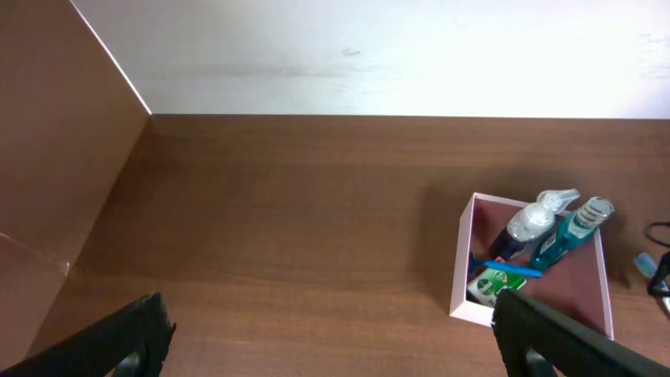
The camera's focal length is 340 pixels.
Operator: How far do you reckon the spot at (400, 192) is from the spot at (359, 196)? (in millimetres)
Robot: 84
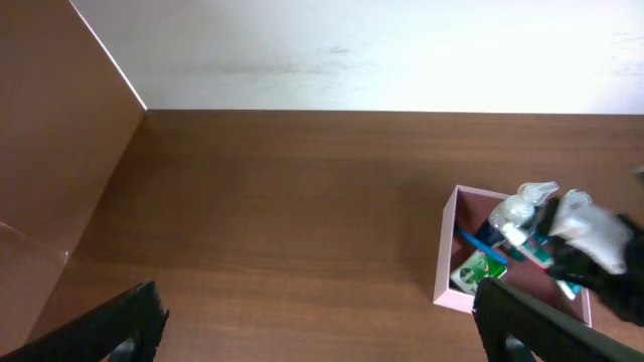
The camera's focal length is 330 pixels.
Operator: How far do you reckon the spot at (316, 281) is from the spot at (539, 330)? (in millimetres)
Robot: 545
